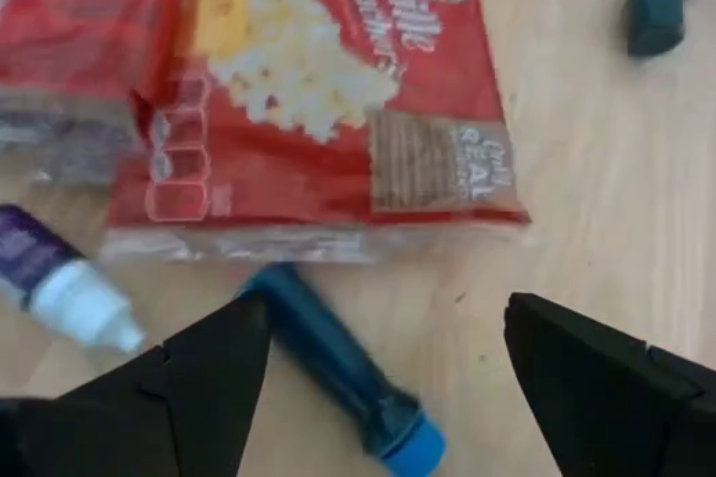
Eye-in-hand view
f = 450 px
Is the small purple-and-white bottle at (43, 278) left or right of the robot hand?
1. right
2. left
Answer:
2. left
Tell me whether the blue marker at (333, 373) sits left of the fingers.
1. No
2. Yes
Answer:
2. Yes
